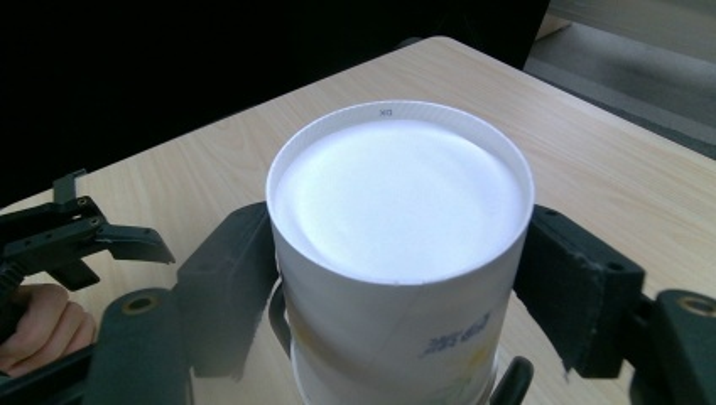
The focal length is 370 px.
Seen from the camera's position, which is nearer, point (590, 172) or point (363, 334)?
point (363, 334)

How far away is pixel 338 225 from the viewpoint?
0.239 feet

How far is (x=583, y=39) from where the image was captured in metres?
1.729

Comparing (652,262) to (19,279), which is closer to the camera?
(19,279)

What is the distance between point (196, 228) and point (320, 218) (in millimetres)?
293

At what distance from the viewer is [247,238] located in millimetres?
80

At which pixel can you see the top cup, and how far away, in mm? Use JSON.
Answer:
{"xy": [397, 193], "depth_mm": 78}

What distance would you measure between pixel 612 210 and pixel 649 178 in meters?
0.058

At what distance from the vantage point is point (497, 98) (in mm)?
420

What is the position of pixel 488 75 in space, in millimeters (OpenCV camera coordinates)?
(164, -158, 456)

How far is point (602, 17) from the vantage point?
129.4 cm

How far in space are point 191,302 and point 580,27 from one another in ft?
7.374

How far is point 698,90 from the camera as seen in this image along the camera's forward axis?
4.618ft

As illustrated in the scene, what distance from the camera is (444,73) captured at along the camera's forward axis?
18.41 inches

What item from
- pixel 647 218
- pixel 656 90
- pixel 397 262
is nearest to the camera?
pixel 397 262

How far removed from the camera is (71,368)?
60mm

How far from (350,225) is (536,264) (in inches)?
1.78

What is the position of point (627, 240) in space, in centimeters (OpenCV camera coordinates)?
(20.9, 3.0, 28.2)
